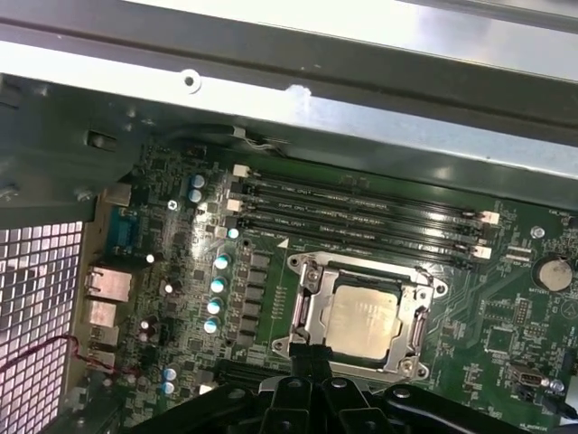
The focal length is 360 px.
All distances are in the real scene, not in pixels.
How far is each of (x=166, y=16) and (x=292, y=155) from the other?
0.154 metres

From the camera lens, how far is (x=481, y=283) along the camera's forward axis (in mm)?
229

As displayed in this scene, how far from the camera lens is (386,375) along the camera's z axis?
231 millimetres

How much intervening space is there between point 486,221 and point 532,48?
135 millimetres

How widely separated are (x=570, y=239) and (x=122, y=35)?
268 mm

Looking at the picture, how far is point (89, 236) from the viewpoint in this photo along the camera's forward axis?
200 millimetres

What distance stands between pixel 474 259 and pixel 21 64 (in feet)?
0.735

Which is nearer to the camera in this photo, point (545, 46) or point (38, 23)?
point (38, 23)

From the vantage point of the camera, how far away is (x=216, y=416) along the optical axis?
10.1 centimetres

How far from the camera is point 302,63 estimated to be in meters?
0.074

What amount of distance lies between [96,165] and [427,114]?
0.136 m

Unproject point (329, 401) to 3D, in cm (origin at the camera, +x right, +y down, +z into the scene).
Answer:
(1.2, 5.4, 10.6)

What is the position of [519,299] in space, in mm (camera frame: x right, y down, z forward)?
(150, 51, 229)

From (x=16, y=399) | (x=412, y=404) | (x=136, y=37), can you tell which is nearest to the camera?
(x=136, y=37)

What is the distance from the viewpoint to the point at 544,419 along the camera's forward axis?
23.5 centimetres

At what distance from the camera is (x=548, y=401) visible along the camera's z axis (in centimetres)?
23.0

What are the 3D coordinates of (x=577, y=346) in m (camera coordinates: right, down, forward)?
(0.189, 0.082, 0.231)

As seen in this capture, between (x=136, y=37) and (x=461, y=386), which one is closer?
(x=136, y=37)

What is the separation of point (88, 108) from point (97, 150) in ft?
0.067

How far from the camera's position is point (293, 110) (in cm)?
7.6

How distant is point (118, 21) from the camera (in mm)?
74

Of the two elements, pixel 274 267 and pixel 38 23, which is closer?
pixel 38 23

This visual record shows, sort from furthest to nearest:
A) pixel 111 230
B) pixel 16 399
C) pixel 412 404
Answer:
pixel 111 230 → pixel 16 399 → pixel 412 404
